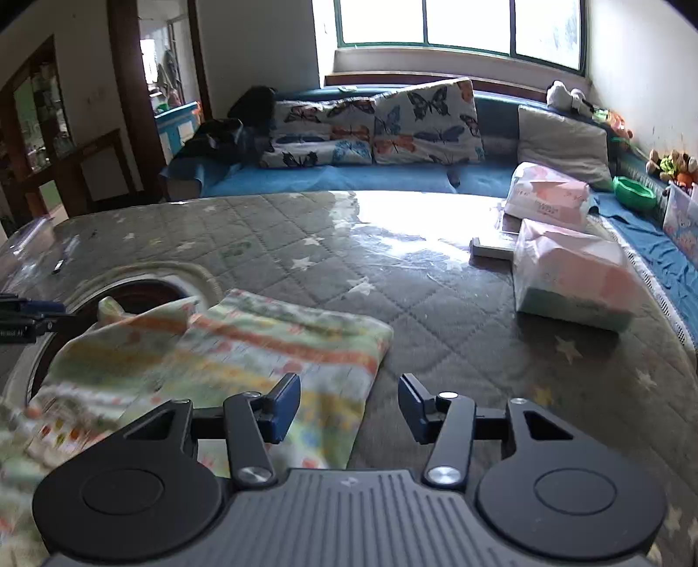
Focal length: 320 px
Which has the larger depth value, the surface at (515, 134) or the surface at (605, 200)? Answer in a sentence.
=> Comparing the surface at (605, 200) and the surface at (515, 134), the more distant object is the surface at (515, 134).
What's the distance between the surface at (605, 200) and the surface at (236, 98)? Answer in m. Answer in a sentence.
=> The surface at (605, 200) and the surface at (236, 98) are 2.19 m apart.
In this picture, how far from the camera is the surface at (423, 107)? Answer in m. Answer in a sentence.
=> By my estimate, the surface at (423, 107) is 1.44 m from the camera.
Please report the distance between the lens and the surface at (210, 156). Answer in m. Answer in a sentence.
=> Along the camera's viewing axis, the surface at (210, 156) is 1.30 m out.
